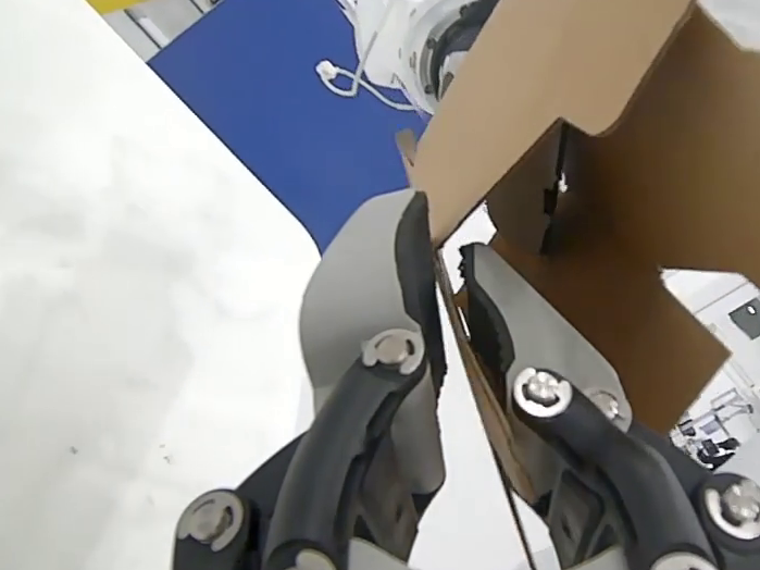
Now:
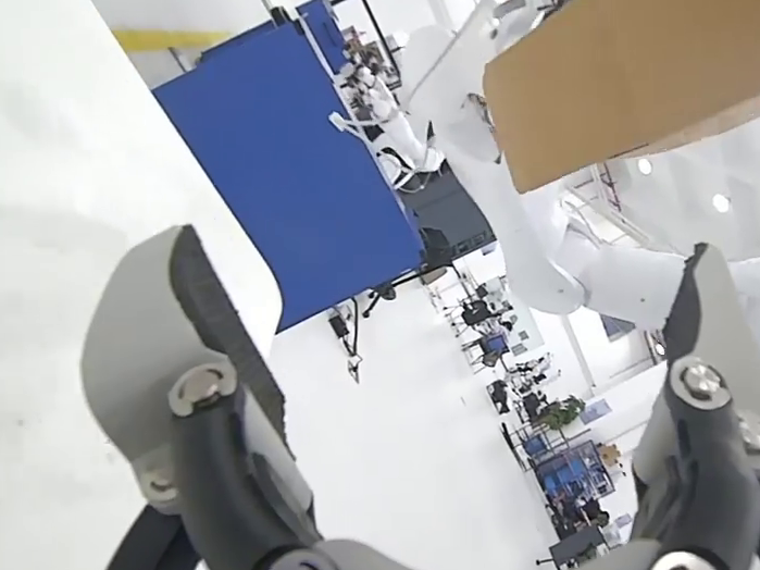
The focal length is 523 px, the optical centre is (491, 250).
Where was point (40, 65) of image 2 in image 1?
[26, 74]
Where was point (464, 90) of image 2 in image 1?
hidden
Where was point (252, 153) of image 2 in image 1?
[276, 98]
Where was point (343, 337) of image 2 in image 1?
hidden
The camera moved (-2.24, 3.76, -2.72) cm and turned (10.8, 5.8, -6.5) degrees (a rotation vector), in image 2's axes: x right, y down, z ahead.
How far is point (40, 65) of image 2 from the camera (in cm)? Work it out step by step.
In image 1: (26, 74)
Lens distortion: too large to triangulate
Depth by eye: about 37.4 cm
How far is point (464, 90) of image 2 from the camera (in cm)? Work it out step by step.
In image 1: hidden, so can't triangulate
Depth by eye: about 37.6 cm
